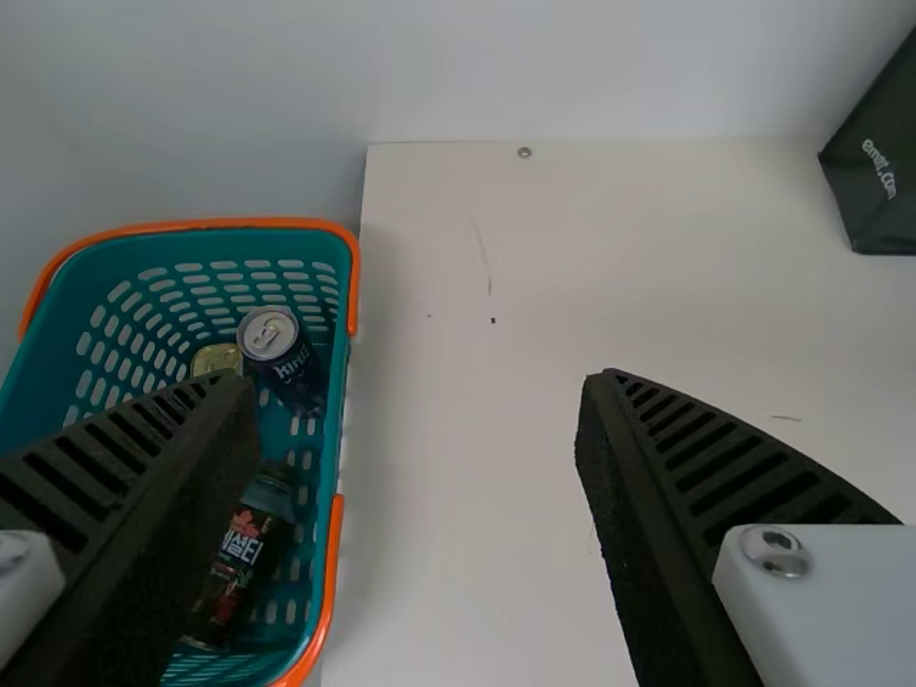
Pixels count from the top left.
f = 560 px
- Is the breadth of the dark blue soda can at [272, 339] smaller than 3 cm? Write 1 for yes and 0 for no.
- 0
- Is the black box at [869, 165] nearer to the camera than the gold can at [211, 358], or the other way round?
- the black box
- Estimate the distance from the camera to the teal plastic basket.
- around 52.9 cm
